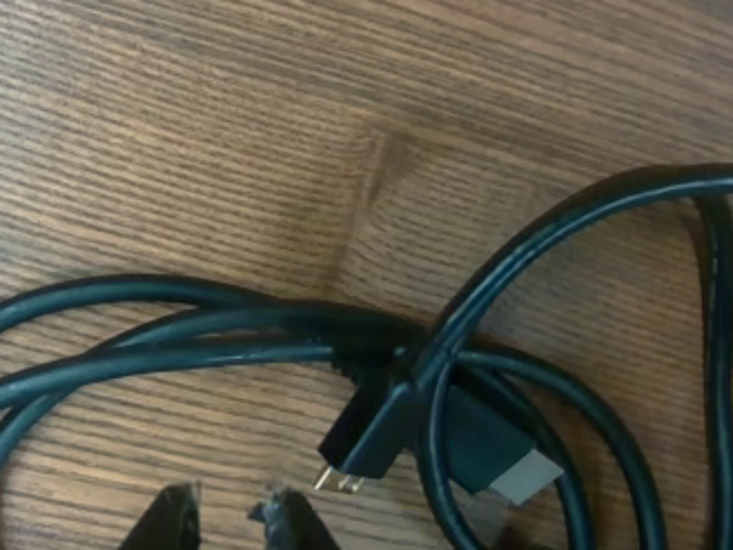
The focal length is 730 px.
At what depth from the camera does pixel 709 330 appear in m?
0.187

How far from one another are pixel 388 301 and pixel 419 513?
49 millimetres

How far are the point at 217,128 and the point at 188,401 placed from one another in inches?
2.27

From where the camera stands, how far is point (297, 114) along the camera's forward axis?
0.152m

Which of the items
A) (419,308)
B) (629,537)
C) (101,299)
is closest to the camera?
(101,299)

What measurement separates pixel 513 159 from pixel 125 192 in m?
0.086

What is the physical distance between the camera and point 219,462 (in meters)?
0.152

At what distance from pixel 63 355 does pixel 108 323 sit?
1.1 centimetres

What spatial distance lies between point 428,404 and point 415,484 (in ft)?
0.101

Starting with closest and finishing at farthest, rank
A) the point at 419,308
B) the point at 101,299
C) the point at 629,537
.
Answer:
the point at 101,299 → the point at 419,308 → the point at 629,537

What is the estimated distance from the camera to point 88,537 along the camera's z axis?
0.144m

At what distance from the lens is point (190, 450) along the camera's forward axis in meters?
0.150

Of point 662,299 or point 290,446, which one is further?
point 662,299

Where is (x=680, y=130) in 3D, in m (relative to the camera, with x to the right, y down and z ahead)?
(0.072, -0.034, 0.182)

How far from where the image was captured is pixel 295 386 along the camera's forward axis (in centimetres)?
15.6

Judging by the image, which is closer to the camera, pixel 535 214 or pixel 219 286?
pixel 219 286

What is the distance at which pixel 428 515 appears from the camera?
0.169m

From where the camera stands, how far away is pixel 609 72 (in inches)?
6.87

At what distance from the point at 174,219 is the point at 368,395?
0.052 metres

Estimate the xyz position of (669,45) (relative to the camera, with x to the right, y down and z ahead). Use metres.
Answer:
(0.068, -0.053, 0.179)

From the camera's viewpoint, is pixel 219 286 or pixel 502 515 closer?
pixel 219 286

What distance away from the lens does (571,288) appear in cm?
17.6

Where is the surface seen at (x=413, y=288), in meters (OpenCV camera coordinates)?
(0.010, 0.003, 0.163)
